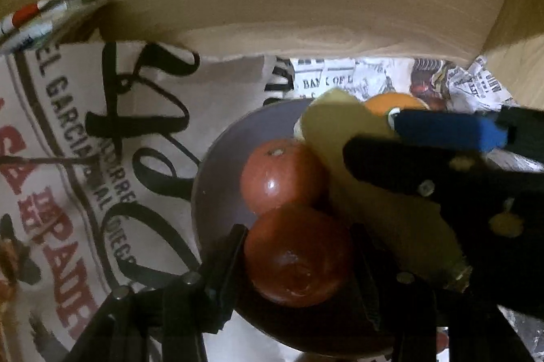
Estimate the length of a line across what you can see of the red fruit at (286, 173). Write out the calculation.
Real size ~ 4.3 cm
Opposite edges: (240, 182), (323, 166)
Apparent size = sqrt((323 - 240)**2 + (182 - 166)**2) = 85 px
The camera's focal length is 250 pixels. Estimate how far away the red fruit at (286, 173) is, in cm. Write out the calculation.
Depth = focal length * real size / apparent size = 250 * 4.3 / 85 = 12.6 cm
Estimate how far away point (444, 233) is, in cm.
8.4
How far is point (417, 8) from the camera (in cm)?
22.5
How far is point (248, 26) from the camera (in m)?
0.196
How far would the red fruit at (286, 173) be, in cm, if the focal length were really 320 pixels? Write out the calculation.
Depth = focal length * real size / apparent size = 320 * 4.3 / 85 = 16.2 cm
